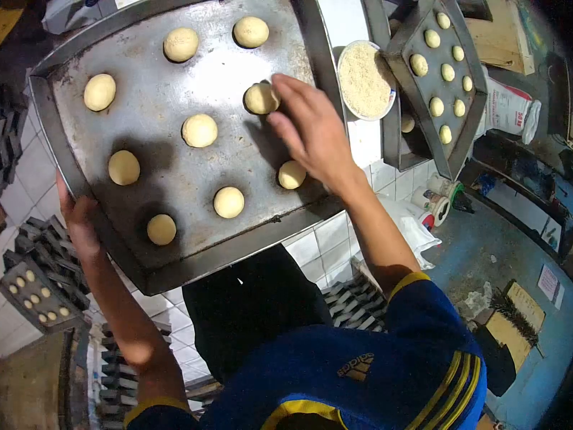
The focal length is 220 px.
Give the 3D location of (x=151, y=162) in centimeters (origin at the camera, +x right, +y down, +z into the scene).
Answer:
(-20.4, -8.1, 28.8)

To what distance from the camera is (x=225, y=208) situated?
35.6 cm

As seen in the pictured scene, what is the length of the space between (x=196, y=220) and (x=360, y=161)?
368mm

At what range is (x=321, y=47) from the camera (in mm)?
313

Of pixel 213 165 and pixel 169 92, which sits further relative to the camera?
pixel 213 165

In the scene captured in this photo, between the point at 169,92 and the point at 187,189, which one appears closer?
the point at 169,92

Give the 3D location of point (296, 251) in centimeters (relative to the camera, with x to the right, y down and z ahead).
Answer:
(7.6, 26.7, 163.1)

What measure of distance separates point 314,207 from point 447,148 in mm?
468

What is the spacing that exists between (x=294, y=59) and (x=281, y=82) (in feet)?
0.345

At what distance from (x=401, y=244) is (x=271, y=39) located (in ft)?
1.329

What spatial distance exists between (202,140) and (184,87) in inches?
3.60

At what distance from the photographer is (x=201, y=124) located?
27.7 centimetres

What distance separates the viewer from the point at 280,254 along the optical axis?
1.947 feet

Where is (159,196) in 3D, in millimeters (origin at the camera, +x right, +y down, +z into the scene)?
(-205, -31, 319)

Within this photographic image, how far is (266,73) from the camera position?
30.7cm

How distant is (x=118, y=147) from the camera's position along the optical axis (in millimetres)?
249

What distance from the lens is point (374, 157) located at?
496 mm

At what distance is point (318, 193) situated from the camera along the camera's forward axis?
455mm

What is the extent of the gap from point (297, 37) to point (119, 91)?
0.299m

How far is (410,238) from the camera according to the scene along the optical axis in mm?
1433
